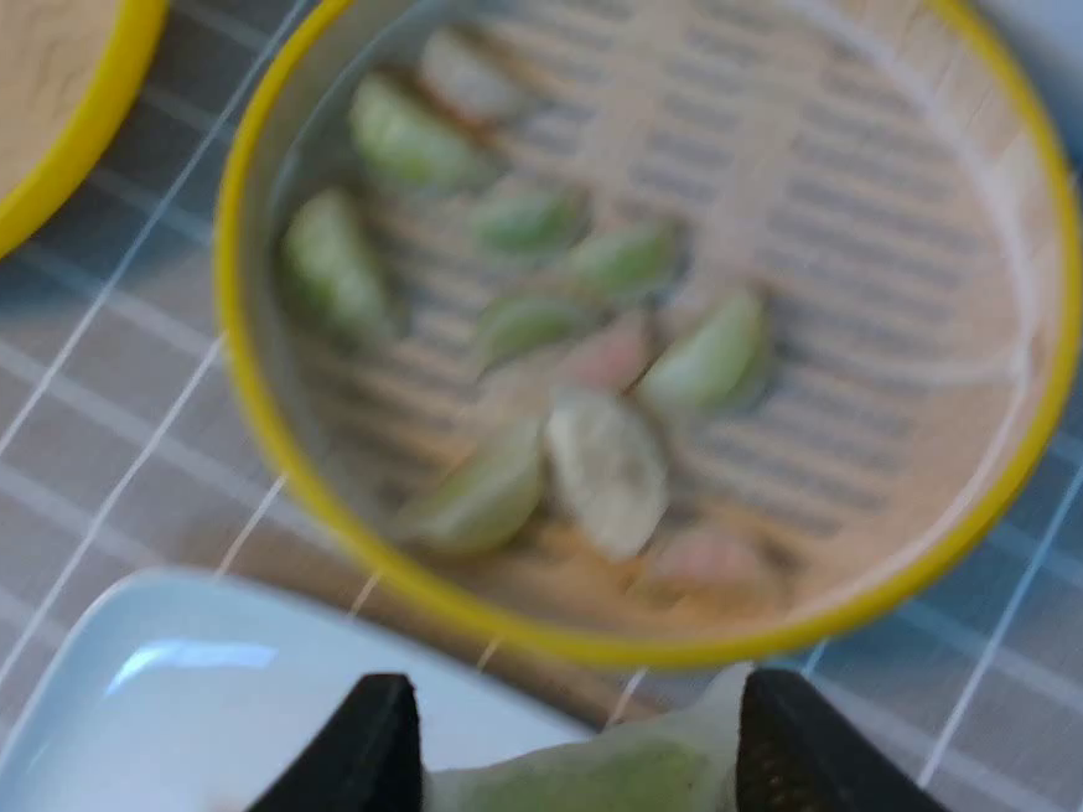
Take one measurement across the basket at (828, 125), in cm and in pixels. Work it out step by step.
Real span ≈ 25.4 cm
Opposite edges: (226, 332), (1081, 332)
Span in pixels = 1081 - 226 = 855 px
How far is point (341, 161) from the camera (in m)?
0.379
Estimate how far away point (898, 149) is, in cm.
37.7
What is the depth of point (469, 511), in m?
0.351
